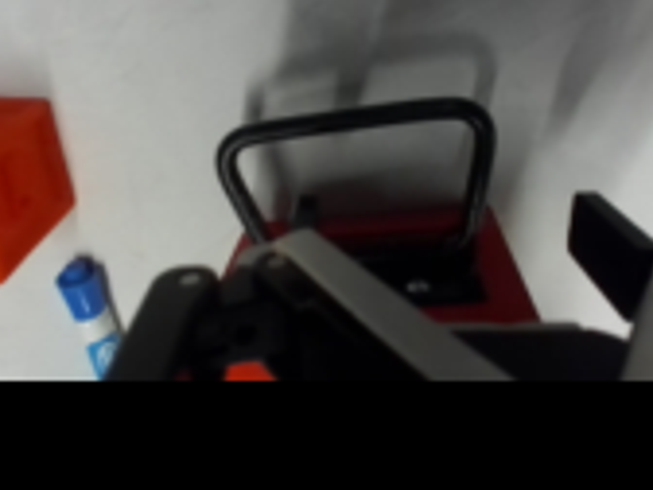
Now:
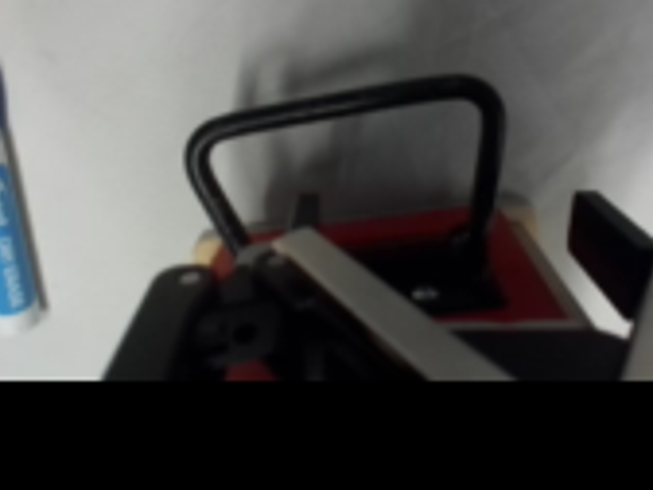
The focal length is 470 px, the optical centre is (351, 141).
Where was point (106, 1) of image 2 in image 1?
[181, 223]
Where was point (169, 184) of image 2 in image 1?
hidden
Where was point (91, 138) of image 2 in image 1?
hidden
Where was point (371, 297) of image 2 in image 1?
on the gripper
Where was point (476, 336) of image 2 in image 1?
on the gripper
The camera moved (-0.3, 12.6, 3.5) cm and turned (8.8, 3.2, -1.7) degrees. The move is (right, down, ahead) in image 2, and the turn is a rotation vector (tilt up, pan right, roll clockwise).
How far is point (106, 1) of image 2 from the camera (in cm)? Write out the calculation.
In image 1: (181, 223)
Lens distortion: small
Without the rotation = (181, 223) rotated by (-8.8, -3.2, 1.7) degrees = (140, 297)
Parallax in y = 297 − 1 = 296 px
Pixels from centre = 297 − 141 = 156 px
Depth = (focal length × move down − pixels from centre × move ahead) ÷ parallax = (470 × 12.6 − 156 × 3.5) ÷ 296 = (5922 − 546) ÷ 296 = 5376 ÷ 296 = 18.2 cm
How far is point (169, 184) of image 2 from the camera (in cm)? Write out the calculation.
In image 1: hidden, so can't triangulate
Depth by eye ≈ 20.6 cm
